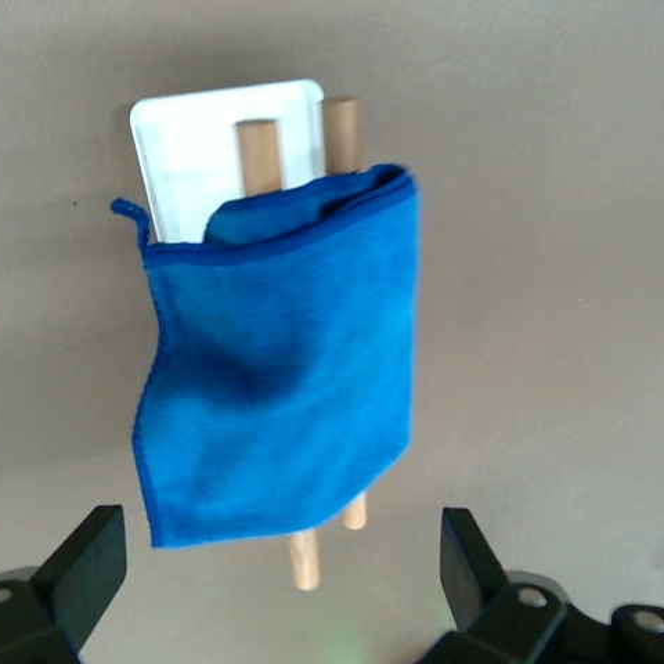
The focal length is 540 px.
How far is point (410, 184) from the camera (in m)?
0.216
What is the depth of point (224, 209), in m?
0.190
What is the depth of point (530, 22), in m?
0.337
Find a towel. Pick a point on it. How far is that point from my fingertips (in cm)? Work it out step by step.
Where the fingertips would meet: at (283, 540), depth ≈ 16.4 cm
Towel: at (274, 411), depth ≈ 20.5 cm
Forward = object depth - fingertip depth = 20.5 - 16.4 = 4.1 cm
Right of the fingertips ≈ -0.6 cm
Down from the fingertips ≈ -3.4 cm
Distance = √(forward² + right² + down²) = √(4.1² + (-0.6)² + (-3.4)²) = 5.4 cm
